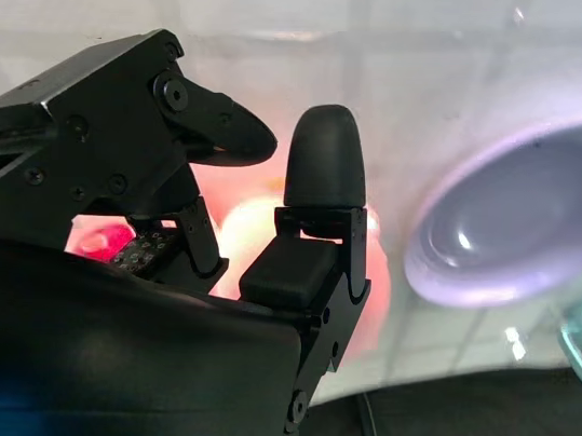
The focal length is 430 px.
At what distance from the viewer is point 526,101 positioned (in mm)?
265

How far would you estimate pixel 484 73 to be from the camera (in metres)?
0.248

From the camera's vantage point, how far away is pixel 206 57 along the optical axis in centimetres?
21.8

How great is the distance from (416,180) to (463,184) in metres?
0.033

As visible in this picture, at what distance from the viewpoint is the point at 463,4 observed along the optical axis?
8.58 inches

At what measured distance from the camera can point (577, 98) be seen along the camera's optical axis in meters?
0.270

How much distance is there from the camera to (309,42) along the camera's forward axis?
220 mm

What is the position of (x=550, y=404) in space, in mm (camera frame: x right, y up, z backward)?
(550, -396, -858)

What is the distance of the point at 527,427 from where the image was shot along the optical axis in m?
0.823

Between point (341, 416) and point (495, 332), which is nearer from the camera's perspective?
point (495, 332)

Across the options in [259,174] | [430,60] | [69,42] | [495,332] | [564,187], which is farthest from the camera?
[495,332]

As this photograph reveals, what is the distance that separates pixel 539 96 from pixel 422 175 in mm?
87

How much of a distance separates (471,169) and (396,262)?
0.111 meters

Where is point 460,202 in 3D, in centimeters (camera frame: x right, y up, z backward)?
(12.7, 1.2, -31.4)

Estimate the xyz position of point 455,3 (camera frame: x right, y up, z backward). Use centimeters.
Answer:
(8.4, 11.0, -21.7)

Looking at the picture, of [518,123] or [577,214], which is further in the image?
[577,214]

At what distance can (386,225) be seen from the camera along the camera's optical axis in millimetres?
327

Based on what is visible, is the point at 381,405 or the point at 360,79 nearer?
the point at 360,79

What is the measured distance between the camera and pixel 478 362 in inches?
21.21

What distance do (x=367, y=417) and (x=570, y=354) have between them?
459 millimetres

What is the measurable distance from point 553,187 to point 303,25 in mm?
233

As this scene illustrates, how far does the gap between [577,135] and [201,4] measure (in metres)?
0.248

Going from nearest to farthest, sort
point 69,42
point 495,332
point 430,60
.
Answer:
point 69,42 → point 430,60 → point 495,332
